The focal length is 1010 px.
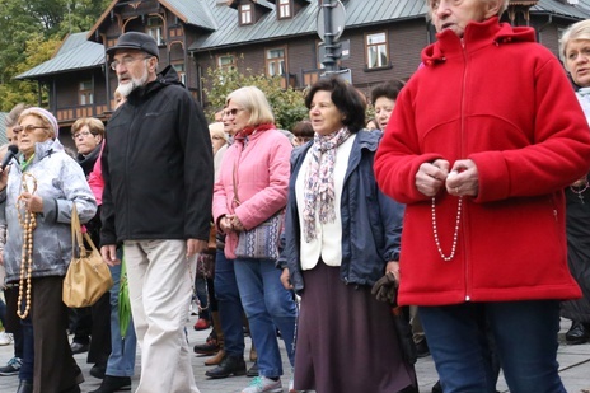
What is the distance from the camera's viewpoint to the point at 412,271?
140 inches

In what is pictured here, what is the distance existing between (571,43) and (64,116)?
52.5m

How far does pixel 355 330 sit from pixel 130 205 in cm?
153

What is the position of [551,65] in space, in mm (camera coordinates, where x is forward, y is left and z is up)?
(3479, -868, 445)

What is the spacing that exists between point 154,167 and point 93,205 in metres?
1.00

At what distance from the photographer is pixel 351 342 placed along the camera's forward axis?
580 centimetres

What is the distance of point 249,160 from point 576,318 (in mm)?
3208

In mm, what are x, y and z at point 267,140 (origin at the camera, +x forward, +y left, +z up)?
(7535, 204, 417)

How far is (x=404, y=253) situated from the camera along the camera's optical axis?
3641 mm

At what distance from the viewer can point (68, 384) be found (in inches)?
268

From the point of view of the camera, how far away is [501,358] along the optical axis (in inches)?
137

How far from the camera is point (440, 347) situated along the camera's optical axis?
11.6 ft

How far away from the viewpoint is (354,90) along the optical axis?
613 centimetres

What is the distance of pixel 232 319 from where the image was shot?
27.3 feet

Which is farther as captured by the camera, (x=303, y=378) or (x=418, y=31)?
(x=418, y=31)

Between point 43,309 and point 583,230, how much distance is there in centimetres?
353

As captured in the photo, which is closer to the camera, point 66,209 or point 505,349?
point 505,349

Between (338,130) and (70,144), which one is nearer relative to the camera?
(338,130)

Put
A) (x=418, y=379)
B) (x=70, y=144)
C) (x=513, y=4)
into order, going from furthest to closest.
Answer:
1. (x=70, y=144)
2. (x=513, y=4)
3. (x=418, y=379)

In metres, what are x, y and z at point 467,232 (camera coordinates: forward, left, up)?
(3.44, -0.58, -0.12)

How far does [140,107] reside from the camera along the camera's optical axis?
6.26 meters

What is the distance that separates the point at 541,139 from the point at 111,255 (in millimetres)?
3530

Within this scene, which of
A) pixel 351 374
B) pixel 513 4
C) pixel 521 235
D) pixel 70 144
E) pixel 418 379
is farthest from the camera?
pixel 70 144
